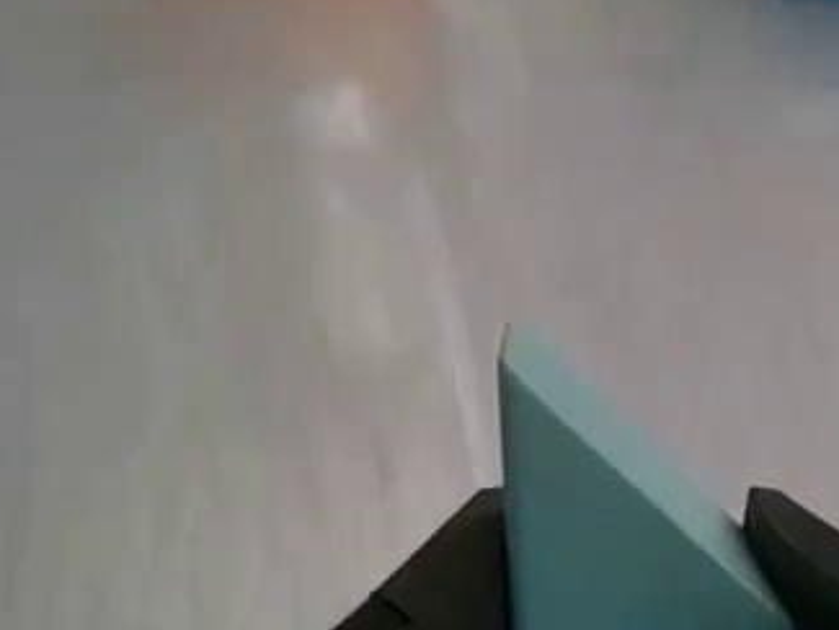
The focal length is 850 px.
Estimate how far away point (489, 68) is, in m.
0.311
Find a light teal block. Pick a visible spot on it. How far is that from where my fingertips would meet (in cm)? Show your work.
Where the fingertips would meet: at (612, 535), depth ~ 10.9 cm
Light teal block: at (618, 574), depth ~ 8.3 cm
Ahead = object depth - fingertip depth = 8.3 - 10.9 = -2.6 cm
Right of the fingertips ~ -0.2 cm
Down from the fingertips ~ 0.0 cm
Distance = sqrt(ahead**2 + right**2 + down**2) = sqrt((-2.6)**2 + (-0.2)**2 + 0.0**2) = 2.6 cm
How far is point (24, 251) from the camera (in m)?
0.231
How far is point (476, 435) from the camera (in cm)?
23.8
